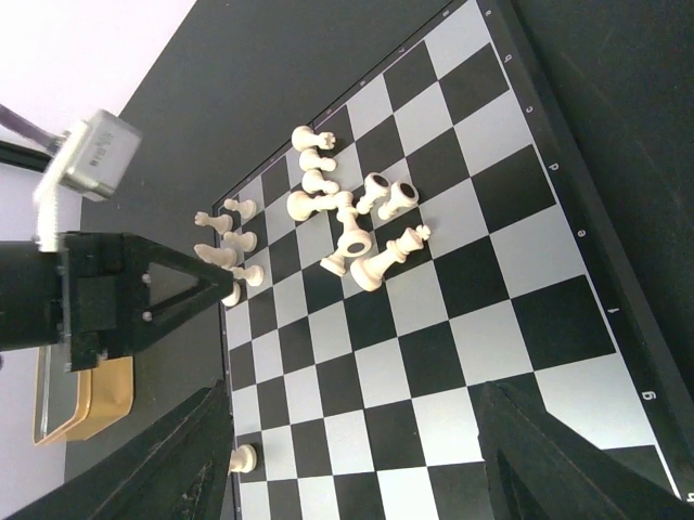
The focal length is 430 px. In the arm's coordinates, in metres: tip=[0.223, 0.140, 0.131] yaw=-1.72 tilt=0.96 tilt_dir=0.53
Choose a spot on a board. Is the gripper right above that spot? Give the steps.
Board: at (355, 384)
Where the gripper would land: (531, 388)
Error right in the picture ≈ -0.097 m
Error up in the picture ≈ -0.001 m
Picture right, in the arm's axes = (cos(yaw), sin(yaw)) = (cos(-1.72), sin(-1.72)) = (-0.149, -0.989)
Picture up, in the arm's axes = (-sin(yaw), cos(yaw)) = (0.989, -0.149)
Move = error right · picture right + error up · picture up = -0.097 · (-0.149, -0.989) + (-0.001) · (0.989, -0.149) = (0.013, 0.096) m
New position = tip + move = (0.223, 0.140) + (0.013, 0.096) = (0.236, 0.236) m
Length of the move = √(0.013² + 0.096²) = 0.097 m
Lined up (within 0.02 m)? 0.097 ≥ 0.02, so no
